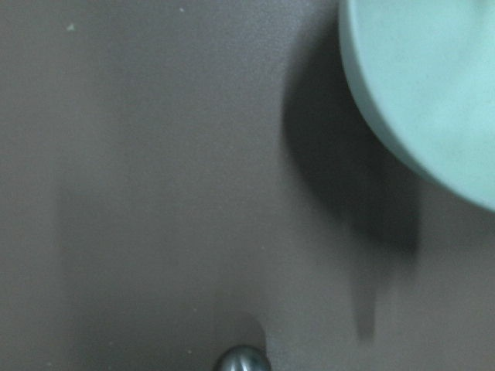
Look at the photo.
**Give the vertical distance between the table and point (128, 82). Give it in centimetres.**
0.0 cm

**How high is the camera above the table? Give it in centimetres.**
15.8 cm

